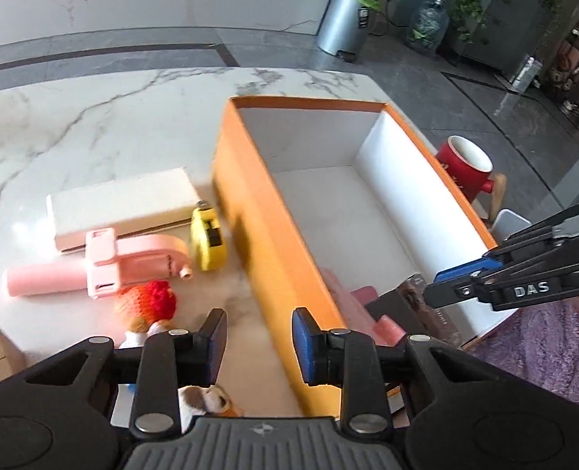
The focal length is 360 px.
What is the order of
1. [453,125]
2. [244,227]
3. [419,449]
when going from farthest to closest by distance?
[453,125] > [244,227] > [419,449]

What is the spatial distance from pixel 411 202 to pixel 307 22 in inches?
63.18

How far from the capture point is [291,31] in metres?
1.638

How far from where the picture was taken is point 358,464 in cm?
5.0

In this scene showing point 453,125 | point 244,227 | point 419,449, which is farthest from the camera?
point 453,125

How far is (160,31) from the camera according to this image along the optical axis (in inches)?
52.94

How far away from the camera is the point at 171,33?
1360mm

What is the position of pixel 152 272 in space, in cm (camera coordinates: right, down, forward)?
(-12.2, 3.4, 30.4)

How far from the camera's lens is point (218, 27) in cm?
146.1

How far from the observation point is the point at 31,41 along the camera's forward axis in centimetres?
104.8

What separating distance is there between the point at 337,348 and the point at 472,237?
310mm

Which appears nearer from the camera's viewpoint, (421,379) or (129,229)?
(421,379)

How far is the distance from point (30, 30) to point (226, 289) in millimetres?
1468

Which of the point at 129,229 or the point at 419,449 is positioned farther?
the point at 129,229

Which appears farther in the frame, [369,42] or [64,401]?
[369,42]

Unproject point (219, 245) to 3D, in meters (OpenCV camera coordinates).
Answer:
(-0.062, 0.010, 0.316)

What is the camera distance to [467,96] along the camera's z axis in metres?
1.963

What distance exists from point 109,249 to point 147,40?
137.3 cm

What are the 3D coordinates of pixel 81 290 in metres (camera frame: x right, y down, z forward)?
(-0.191, 0.053, 0.289)

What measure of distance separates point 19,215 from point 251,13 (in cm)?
155.1

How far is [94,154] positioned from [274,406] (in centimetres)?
34.8

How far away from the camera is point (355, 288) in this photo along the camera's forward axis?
37.8cm

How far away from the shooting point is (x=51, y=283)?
266mm
